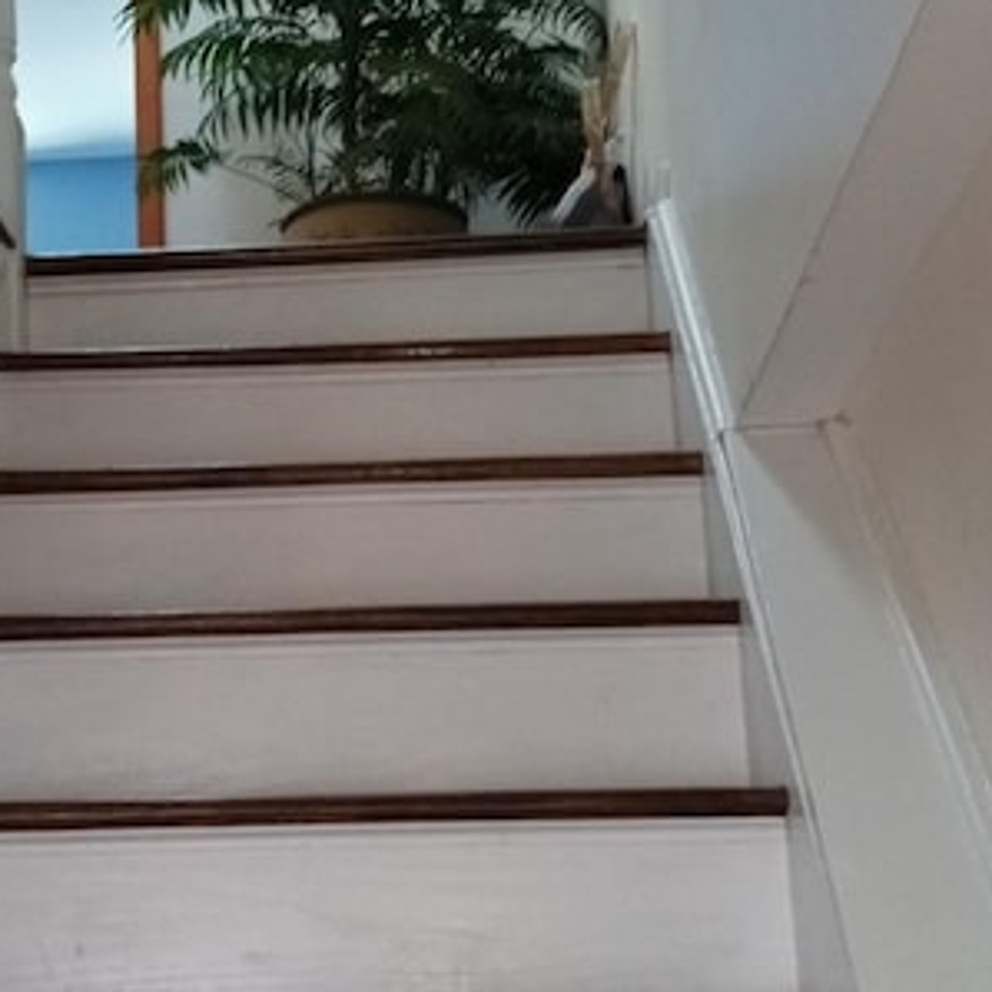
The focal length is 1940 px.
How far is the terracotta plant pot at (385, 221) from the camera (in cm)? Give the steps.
Opposite edges: (280, 225), (466, 219)
True size ≈ 32.5 cm
Size in pixels = sqrt((466 - 280)^2 + (225 - 219)^2) = 186 px
Distance from the camera = focal length * true size / size in pixels = 1940 * 32.5 / 186 = 339.0 cm
